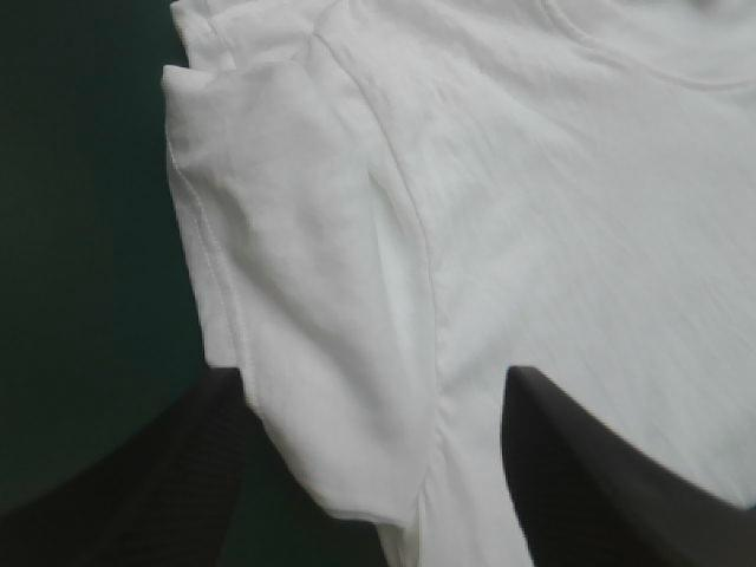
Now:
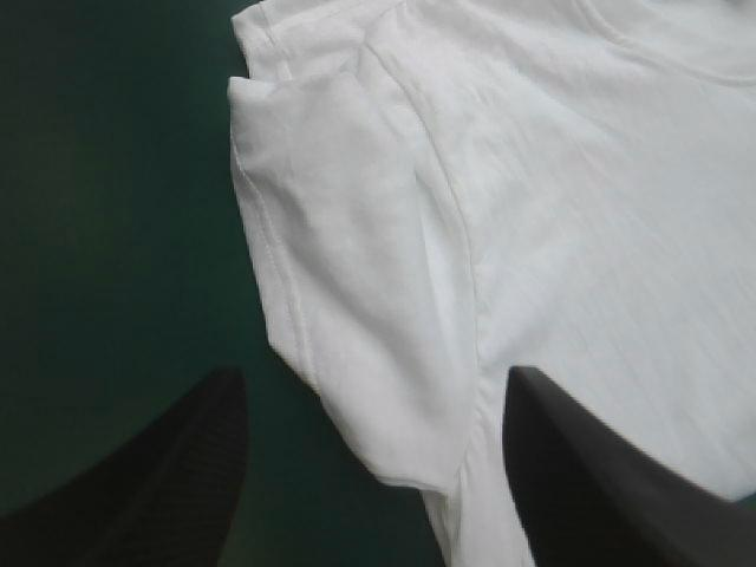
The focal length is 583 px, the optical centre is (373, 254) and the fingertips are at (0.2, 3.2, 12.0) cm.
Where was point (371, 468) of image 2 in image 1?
[319, 500]
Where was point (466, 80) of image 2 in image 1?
[423, 76]
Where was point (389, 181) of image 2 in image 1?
[340, 180]
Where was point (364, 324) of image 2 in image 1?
[312, 338]
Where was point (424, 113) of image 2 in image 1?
[379, 110]
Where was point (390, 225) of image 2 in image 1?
[341, 228]
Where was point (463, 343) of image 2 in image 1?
[421, 358]
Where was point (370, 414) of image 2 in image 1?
[318, 439]
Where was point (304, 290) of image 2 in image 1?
[246, 301]
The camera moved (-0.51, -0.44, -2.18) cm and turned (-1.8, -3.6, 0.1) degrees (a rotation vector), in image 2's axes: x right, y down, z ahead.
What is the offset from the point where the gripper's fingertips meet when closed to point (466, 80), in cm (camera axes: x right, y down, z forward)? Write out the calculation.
Match in image 1: (423, 76)
Lens distortion: small
With the camera's turn undone = (423, 76) rotated by (1.8, 3.6, -0.1) degrees = (461, 54)
Shift in y = 54 - 80 = -26 px
Pixels from centre = 54 - 254 = -200 px
Depth = (focal length * move down - pixels from centre * move ahead) / shift = (583 * (-0.44) - (-200) * (-2.18)) / (-26) = (-256.52 - 436) / (-26) = -692.52 / (-26) = 26.6 cm
Right of the camera = (x - centre x) * depth / focal length = (466 - 373) * 26.6 / 583 = 4.2 cm
Down from the camera = (y - centre y) * depth / focal length = (80 - 254) * 26.6 / 583 = -7.9 cm
Offset = (right, down, depth) - fingertips = (4.2, -7.9, 26.6) - (0.2, 3.2, 12.0) = (4.0, -11.1, 14.6) cm
Between the fingers? no
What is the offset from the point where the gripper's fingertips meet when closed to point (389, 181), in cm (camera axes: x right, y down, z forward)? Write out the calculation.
Match in image 1: (340, 180)
Lens distortion: small
With the camera's turn undone = (340, 180) rotated by (1.8, 3.6, -0.1) degrees = (376, 161)
Shift in y = 161 - 181 = -20 px
Pixels from centre = 161 - 254 = -93 px
Depth = (focal length * move down - pixels from centre * move ahead) / shift = (583 * (-0.44) - (-93) * (-2.18)) / (-20) = (-256.52 - 202.74) / (-20) = -459.26 / (-20) = 23.0 cm
Right of the camera = (x - centre x) * depth / focal length = (389 - 373) * 23.0 / 583 = 0.6 cm
Down from the camera = (y - centre y) * depth / focal length = (181 - 254) * 23.0 / 583 = -2.9 cm
Offset = (right, down, depth) - fingertips = (0.6, -2.9, 23.0) - (0.2, 3.2, 12.0) = (0.4, -6.1, 11.0) cm
Between the fingers? no
